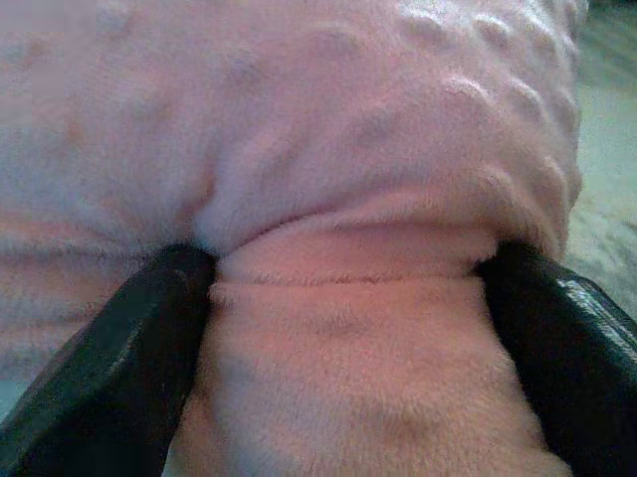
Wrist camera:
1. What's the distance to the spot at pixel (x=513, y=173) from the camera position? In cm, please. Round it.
8
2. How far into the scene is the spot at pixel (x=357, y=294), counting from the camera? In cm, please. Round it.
8
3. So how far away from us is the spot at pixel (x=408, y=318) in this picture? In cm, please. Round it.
7
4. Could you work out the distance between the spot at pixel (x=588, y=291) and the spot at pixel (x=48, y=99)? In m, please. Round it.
0.11
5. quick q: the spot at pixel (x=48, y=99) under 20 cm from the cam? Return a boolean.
true
